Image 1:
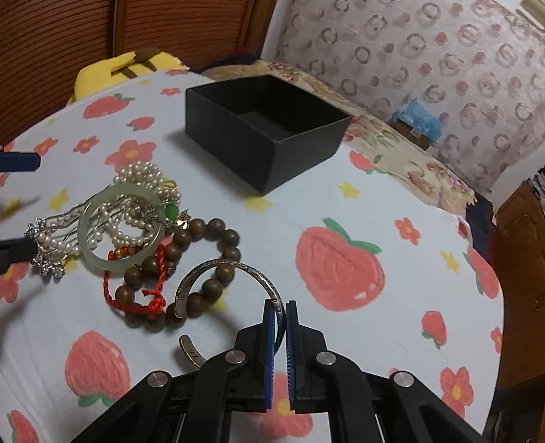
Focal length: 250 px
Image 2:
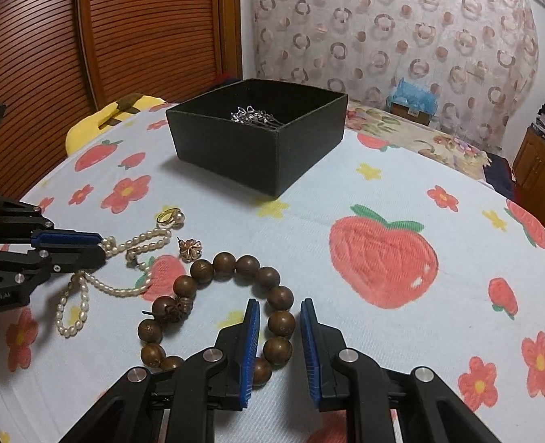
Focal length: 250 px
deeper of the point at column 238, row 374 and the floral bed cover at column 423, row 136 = The floral bed cover at column 423, row 136
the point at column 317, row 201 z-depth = 18.9 cm
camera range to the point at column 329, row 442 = 7.6 cm
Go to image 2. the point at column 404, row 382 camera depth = 6.0 cm
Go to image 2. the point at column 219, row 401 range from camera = 6.0 cm
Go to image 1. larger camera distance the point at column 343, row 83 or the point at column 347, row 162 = The point at column 343, row 83
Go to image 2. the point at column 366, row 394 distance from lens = 5.4 cm
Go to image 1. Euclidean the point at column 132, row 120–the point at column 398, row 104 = 198.0 cm
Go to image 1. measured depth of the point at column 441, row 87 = 134.8 cm
